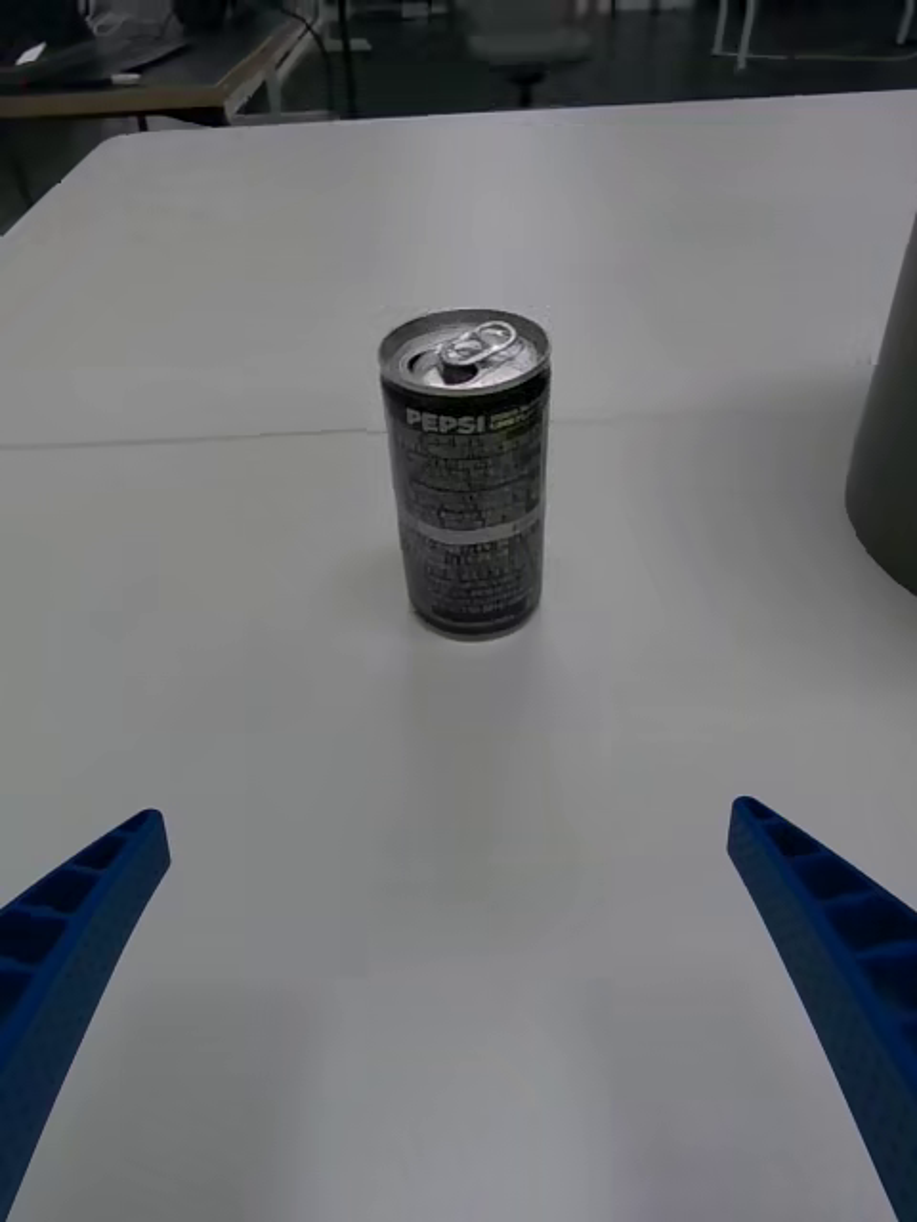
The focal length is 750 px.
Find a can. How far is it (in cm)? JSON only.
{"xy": [465, 476], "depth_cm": 23.1}
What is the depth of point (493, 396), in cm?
21.5
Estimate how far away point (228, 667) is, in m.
0.280
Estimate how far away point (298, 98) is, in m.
3.462
